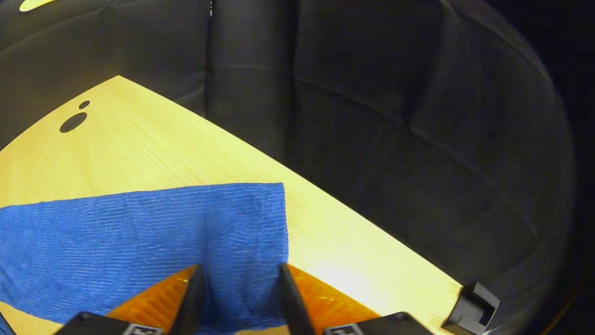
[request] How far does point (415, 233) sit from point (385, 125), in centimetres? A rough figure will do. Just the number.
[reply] 43
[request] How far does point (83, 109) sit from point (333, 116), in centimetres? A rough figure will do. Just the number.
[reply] 59
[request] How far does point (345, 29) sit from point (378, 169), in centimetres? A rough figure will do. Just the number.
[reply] 43
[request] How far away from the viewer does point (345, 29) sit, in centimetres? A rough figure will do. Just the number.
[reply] 43
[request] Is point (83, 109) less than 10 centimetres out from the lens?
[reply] Nope
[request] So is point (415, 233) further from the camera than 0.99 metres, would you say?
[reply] Nope
